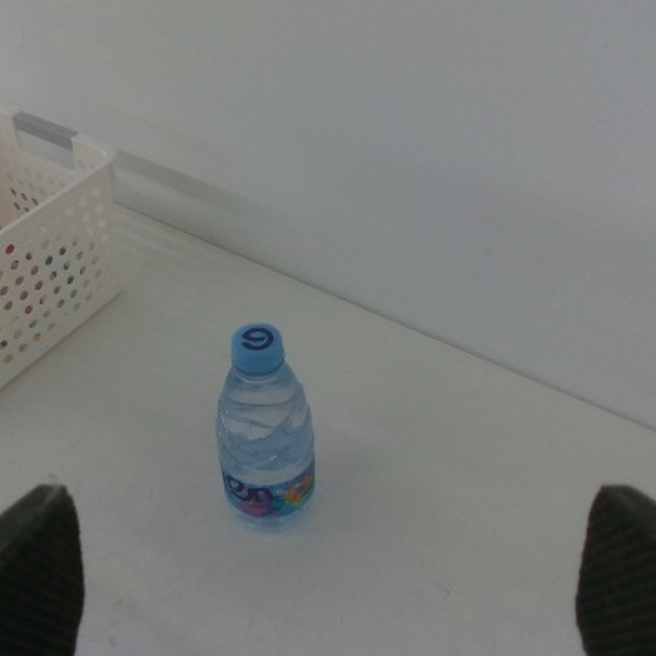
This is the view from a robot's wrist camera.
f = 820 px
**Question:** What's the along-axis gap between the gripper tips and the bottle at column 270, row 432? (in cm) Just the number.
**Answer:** 35.2

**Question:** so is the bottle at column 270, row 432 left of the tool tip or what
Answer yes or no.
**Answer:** yes

